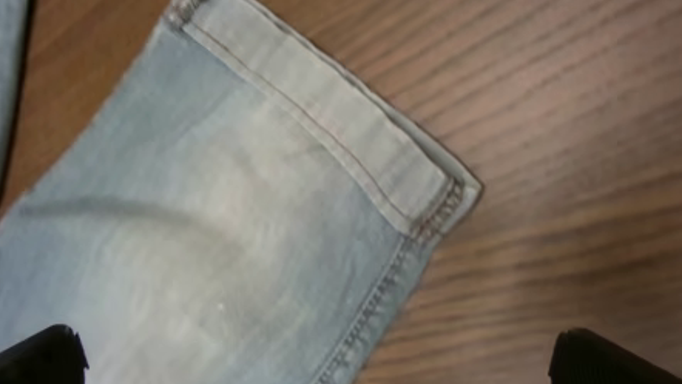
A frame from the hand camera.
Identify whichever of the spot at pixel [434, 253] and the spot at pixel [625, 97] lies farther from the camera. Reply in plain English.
Out of the spot at pixel [434, 253] and the spot at pixel [625, 97], the one further from the camera is the spot at pixel [434, 253].

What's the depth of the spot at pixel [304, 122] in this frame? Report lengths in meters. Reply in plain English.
The range from the camera to the spot at pixel [304, 122] is 0.256m.

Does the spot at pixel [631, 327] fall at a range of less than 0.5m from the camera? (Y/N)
Y

